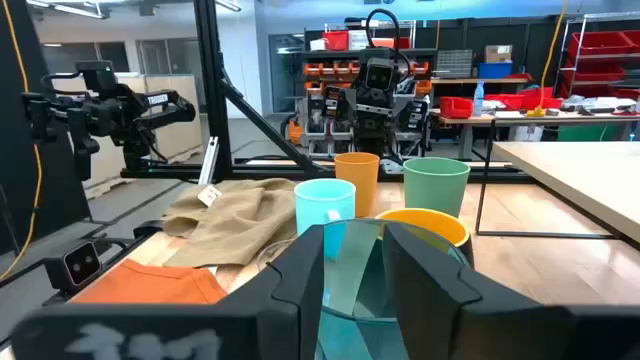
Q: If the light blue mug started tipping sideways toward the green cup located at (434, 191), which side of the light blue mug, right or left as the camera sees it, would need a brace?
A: Right.
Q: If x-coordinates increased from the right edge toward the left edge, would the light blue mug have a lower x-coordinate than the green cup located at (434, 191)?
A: No.
